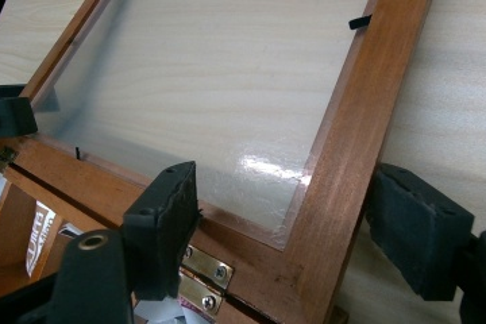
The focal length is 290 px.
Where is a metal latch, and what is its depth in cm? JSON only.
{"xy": [207, 273], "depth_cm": 9.6}
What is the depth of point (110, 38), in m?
0.256
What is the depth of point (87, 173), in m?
0.145
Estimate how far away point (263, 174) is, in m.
0.152
